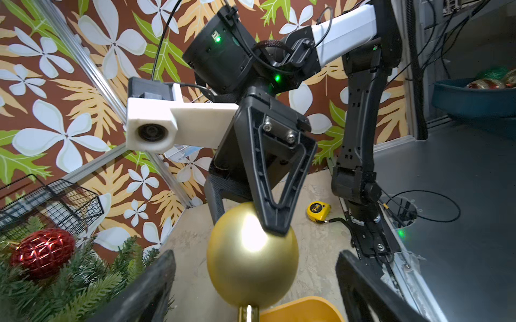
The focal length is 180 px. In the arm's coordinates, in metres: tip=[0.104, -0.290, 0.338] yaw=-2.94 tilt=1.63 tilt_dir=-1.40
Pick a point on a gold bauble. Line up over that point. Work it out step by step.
Gold bauble: at (251, 258)
Spot straight below the gripper: (257, 261)
Gap right in the picture ≈ -0.001 m
Gap up in the picture ≈ -0.002 m
Picture right, in the arm's axes = (cos(yaw), sin(yaw)) = (cos(-2.94), sin(-2.94)) = (-0.980, -0.200)
Picture up, in the arm's axes = (-sin(yaw), cos(yaw)) = (0.200, -0.980)
Move = gap right × picture right + gap up × picture up = -0.001 × (-0.980, -0.200) + (-0.002) × (0.200, -0.980) = (0.001, 0.002) m
Target = tip + move = (0.104, -0.290) + (0.001, 0.002) = (0.105, -0.288) m
Distance to move = √(0.001² + 0.002²) = 0.002 m
Lined up already (within 0.02 m)? 0.002 < 0.02, so yes
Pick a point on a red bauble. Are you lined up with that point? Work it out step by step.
Red bauble: at (42, 253)
Spot straight below the gripper: (257, 261)
Gap right in the picture ≈ -0.266 m
Gap up in the picture ≈ 0.086 m
Picture right, in the arm's axes = (cos(yaw), sin(yaw)) = (cos(-2.94), sin(-2.94)) = (-0.980, -0.200)
Picture up, in the arm's axes = (-sin(yaw), cos(yaw)) = (0.200, -0.980)
Move = gap right × picture right + gap up × picture up = -0.266 × (-0.980, -0.200) + 0.086 × (0.200, -0.980) = (0.278, -0.031) m
Target = tip + move = (0.104, -0.290) + (0.278, -0.031) = (0.382, -0.321) m
Distance to move = √(0.278² + (-0.031)²) = 0.280 m
Lined up (within 0.02 m)? 0.280 ≥ 0.02, so no
